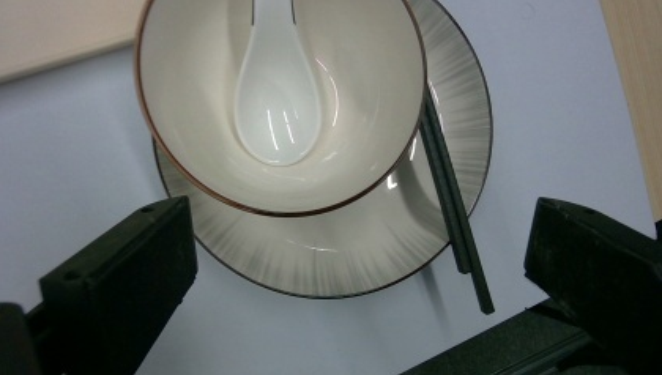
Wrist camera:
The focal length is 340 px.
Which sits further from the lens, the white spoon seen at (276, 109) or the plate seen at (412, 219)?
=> plate
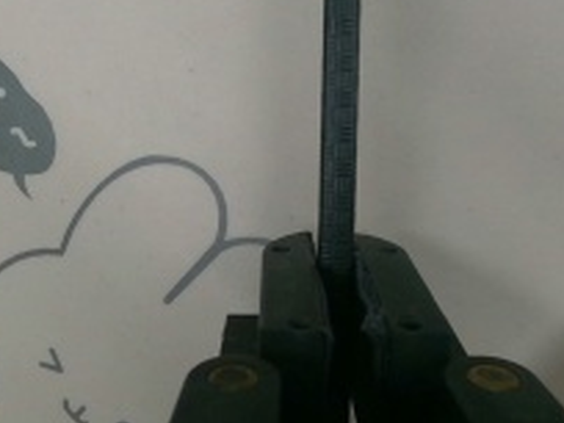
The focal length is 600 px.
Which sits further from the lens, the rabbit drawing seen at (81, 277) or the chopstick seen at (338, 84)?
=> rabbit drawing
